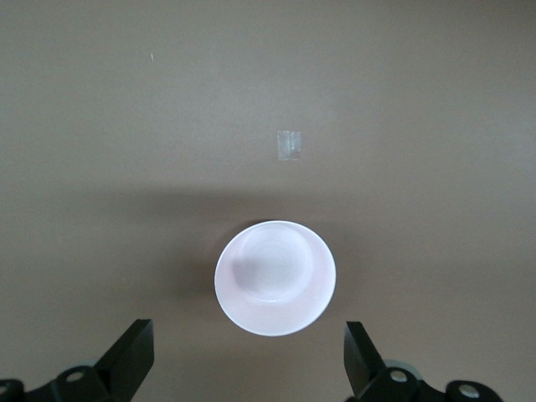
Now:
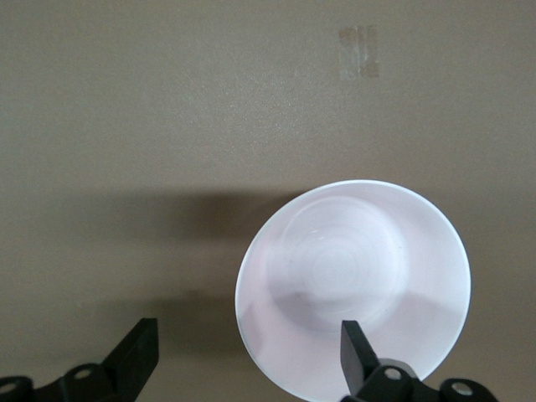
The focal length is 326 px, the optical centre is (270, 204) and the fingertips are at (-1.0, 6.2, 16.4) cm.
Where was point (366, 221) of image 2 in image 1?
[291, 239]
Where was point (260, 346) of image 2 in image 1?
[227, 302]
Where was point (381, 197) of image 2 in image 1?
[299, 229]
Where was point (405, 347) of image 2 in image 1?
[305, 309]
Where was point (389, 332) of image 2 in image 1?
[299, 301]
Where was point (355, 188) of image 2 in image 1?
[285, 223]
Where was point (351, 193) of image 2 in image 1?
[283, 224]
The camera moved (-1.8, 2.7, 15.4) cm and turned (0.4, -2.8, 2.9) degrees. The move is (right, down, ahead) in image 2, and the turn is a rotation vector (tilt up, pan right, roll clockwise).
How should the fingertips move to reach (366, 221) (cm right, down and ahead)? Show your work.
Match in image 1: (291, 239)
Lens distortion: small
Without the rotation = (291, 239) rotated by (-0.4, 2.8, -2.9) degrees = (309, 240)
Shift in x = 309 − 366 = -57 px
Pixels from centre = 309 − 270 = 39 px
Depth = (focal length × move right − pixels from centre × move ahead) ÷ shift = (326 × (-1.8) − 39 × 15.4) ÷ (-57) = (-586.8 − 600.6) ÷ (-57) = -1187.4 ÷ (-57) = 20.8 cm
Right of the camera = (x − centre x) × depth ÷ focal length = (366 − 270) × 20.8 ÷ 326 = 6.1 cm
Down from the camera = (y − centre y) × depth ÷ focal length = (221 − 204) × 20.8 ÷ 326 = 1.1 cm
From the fingertips = (right, down, depth) − fingertips = (6.1, 1.1, 20.8) − (-1.0, 6.2, 16.4) = (7.1, -5.1, 4.4) cm
Would closing now pinch that exact spot? no
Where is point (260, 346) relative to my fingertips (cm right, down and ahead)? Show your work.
Match in image 1: (227, 302)
Lens distortion: small
Without the rotation = (227, 302) rotated by (-0.4, 2.8, -2.9) degrees = (248, 306)
Shift in y = 306 − 346 = -40 px
Pixels from centre = 306 − 204 = 102 px
Depth = (focal length × move down − pixels from centre × move ahead) ÷ shift = (326 × 2.7 − 102 × 15.4) ÷ (-40) = (880.2 − 1570.8) ÷ (-40) = -690.6 ÷ (-40) = 17.3 cm
Right of the camera = (x − centre x) × depth ÷ focal length = (260 − 270) × 17.3 ÷ 326 = -0.5 cm
Down from the camera = (y − centre y) × depth ÷ focal length = (346 − 204) × 17.3 ÷ 326 = 7.5 cm
From the fingertips = (right, down, depth) − fingertips = (-0.5, 7.5, 17.3) − (-1.0, 6.2, 16.4) = (0.5, 1.3, 0.9) cm
Would closing now pinch that exact spot? maybe
